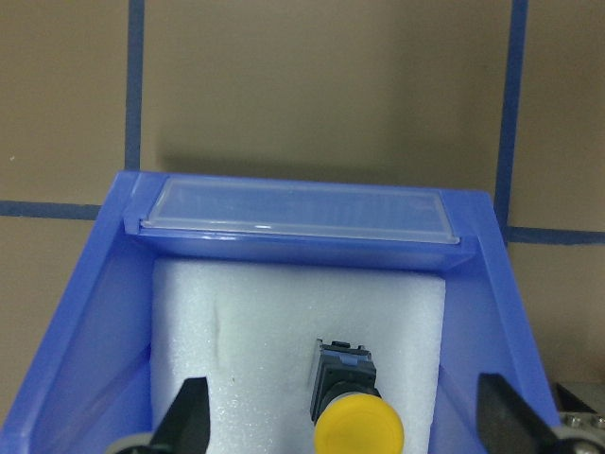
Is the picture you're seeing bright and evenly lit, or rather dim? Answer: It's rather dim, with soft shadows.
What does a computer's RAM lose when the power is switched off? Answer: The data stored in it
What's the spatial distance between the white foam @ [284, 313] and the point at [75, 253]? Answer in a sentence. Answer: The vector from the white foam @ [284, 313] to the point at [75, 253] has a length of 14.2 cm.
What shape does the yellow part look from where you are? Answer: It looks round, like a disc.
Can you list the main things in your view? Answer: I can see a blue bin with a white bottom, a black object with a yellow round end, dark gripper fingers and a tan surface with dark blue lines.
